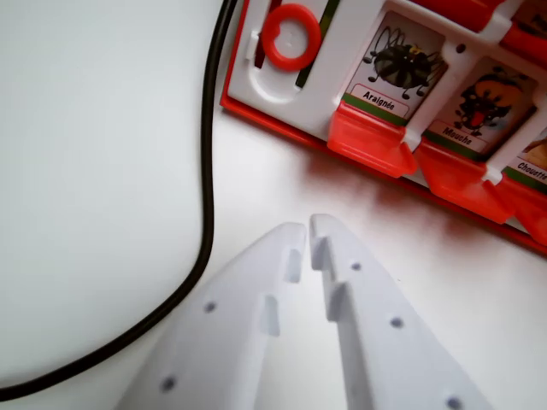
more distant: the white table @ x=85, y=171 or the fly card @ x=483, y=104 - the white table
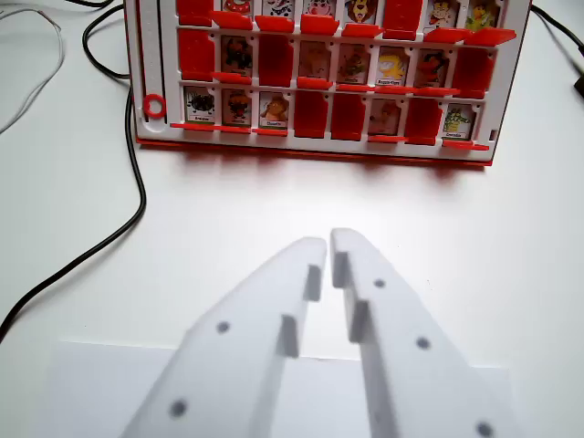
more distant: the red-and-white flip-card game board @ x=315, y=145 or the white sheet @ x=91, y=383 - the red-and-white flip-card game board
